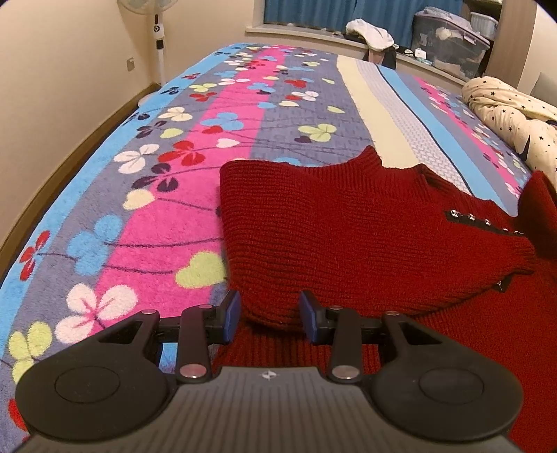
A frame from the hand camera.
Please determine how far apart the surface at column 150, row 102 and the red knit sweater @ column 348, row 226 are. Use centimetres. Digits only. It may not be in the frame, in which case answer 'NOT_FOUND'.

50.9

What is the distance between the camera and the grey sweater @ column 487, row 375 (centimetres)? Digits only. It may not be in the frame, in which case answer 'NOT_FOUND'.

NOT_FOUND

